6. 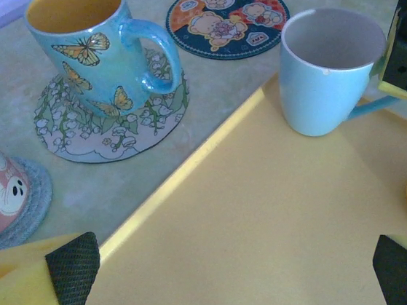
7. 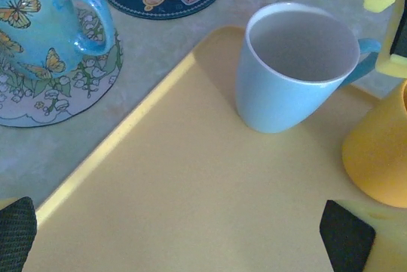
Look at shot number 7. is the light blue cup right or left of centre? right
